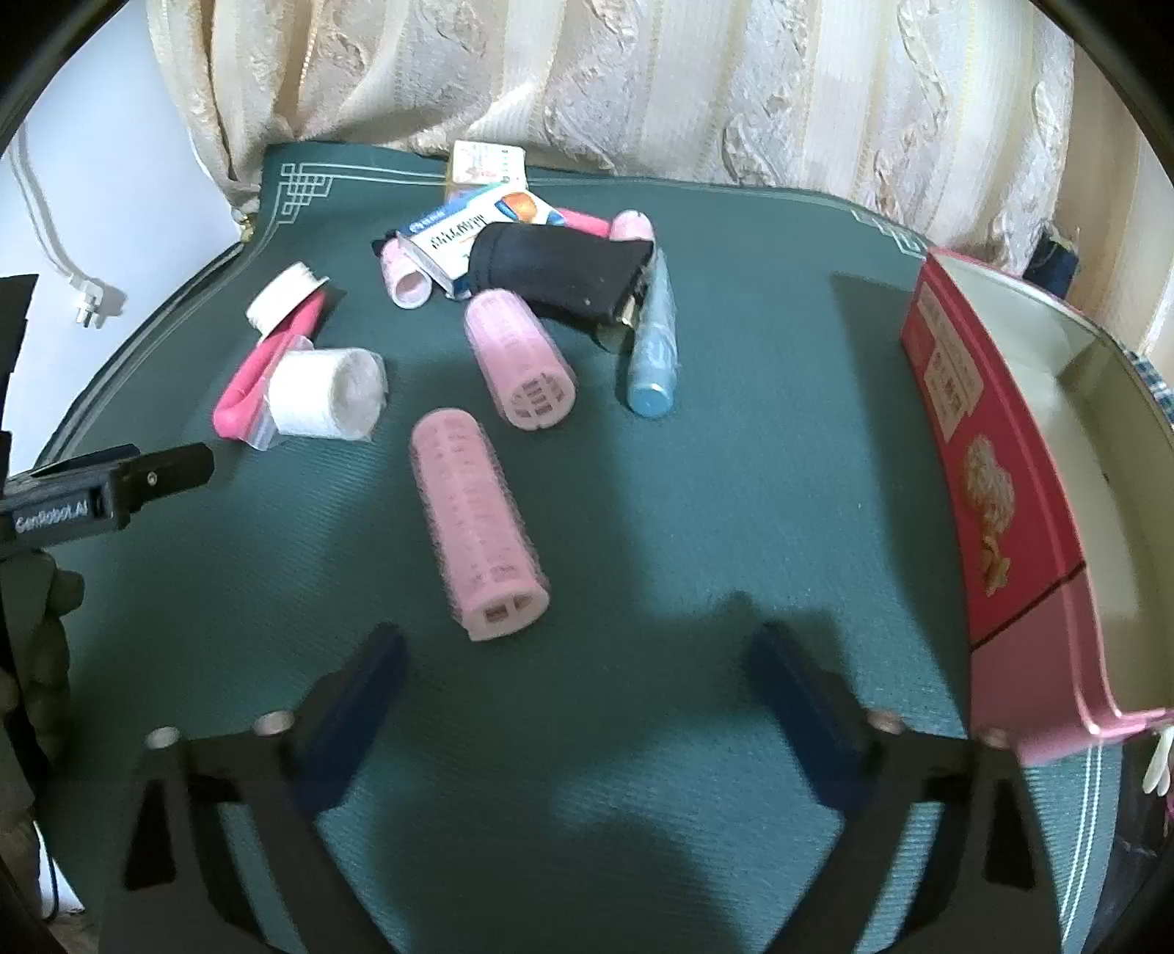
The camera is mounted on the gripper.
Prompt: With y measured upward from the image's bottom edge, which of the blue tube or the pink hair roller at column 495, row 584 comes first when sorting by y ascending?
Response: the pink hair roller

Prompt: A gripper starting at the camera moves straight at a fixed speed. Which of the pink hair roller at column 495, row 584 or the blue tube takes less time to reach?
Response: the pink hair roller

